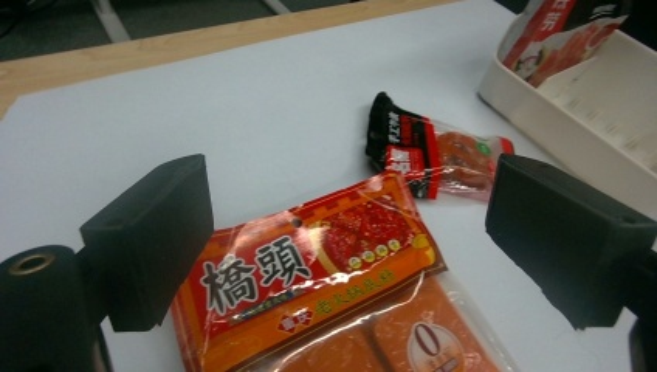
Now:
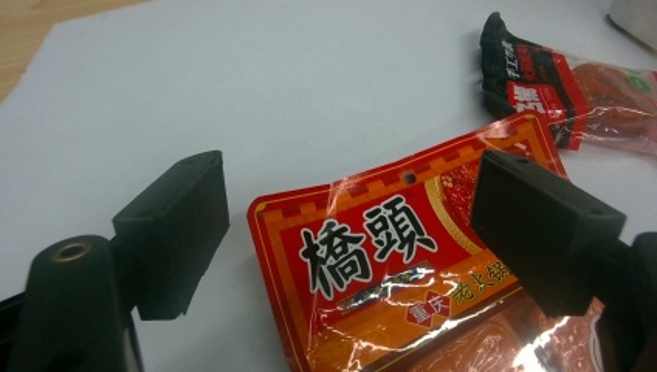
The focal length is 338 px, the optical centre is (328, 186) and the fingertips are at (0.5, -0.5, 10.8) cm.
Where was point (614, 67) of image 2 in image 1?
[468, 135]
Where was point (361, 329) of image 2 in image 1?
[242, 335]
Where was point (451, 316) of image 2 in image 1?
[311, 325]
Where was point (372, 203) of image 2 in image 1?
[264, 242]
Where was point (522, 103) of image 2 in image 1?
[396, 163]
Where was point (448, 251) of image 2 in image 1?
[319, 278]
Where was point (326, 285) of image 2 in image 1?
[220, 304]
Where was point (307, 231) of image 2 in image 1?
[209, 264]
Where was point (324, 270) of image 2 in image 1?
[220, 293]
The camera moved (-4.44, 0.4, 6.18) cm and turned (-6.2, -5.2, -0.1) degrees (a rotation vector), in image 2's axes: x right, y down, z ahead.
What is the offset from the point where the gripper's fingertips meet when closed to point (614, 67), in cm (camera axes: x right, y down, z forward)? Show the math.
Match in image 1: (468, 135)
Lens distortion: small
With the camera's turn undone = (468, 135) rotated by (6.2, 5.2, 0.1) degrees = (509, 94)
Shift in x = 509 - 614 = -105 px
Pixels from centre = 509 - 328 = 181 px
Depth = (focal length * move right - pixels from centre * move ahead) / shift = (338 * (-4.44) - 181 * 6.18) / (-105) = (-1500.72 - 1118.58) / (-105) = -2619.3 / (-105) = 24.9 cm
Right of the camera: about 21.3 cm
Down from the camera: about -8.9 cm
Offset = (right, down, depth) - fingertips = (21.3, -8.9, 24.9) - (0.5, -0.5, 10.8) = (20.8, -8.4, 14.1) cm
Would closing now pinch that exact spot? no
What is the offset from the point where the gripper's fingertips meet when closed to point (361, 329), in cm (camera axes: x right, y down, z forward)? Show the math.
Match in image 1: (242, 335)
Lens distortion: small
With the camera's turn undone = (242, 335) rotated by (6.2, 5.2, 0.1) degrees = (277, 291)
Shift in x = 277 - 361 = -84 px
Pixels from centre = 277 - 328 = -51 px
Depth = (focal length * move right - pixels from centre * move ahead) / shift = (338 * (-4.44) - (-51) * 6.18) / (-84) = (-1500.72 - (-315.18)) / (-84) = -1185.54 / (-84) = 14.1 cm
Right of the camera = (x - centre x) * depth / focal length = (361 - 328) * 14.1 / 338 = 1.4 cm
Down from the camera = (y - centre y) * depth / focal length = (329 - 186) * 14.1 / 338 = 6.0 cm
Offset = (right, down, depth) - fingertips = (1.4, 6.0, 14.1) - (0.5, -0.5, 10.8) = (0.9, 6.5, 3.3) cm
Would closing now pinch that exact spot? no
